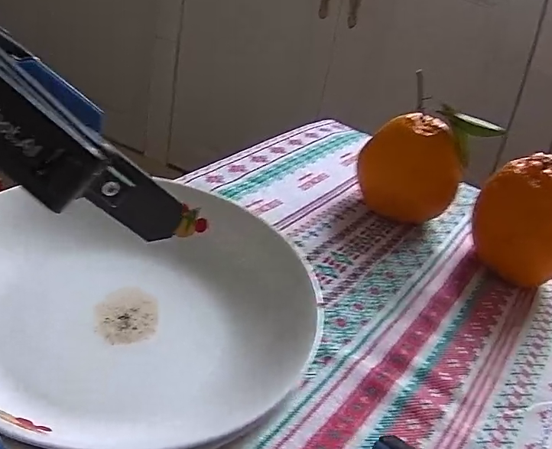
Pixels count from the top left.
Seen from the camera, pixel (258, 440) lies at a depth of 23 centimeters.
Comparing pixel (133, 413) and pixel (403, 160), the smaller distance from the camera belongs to pixel (133, 413).
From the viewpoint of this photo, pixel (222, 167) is 44 centimeters away.
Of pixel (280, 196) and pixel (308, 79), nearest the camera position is pixel (280, 196).
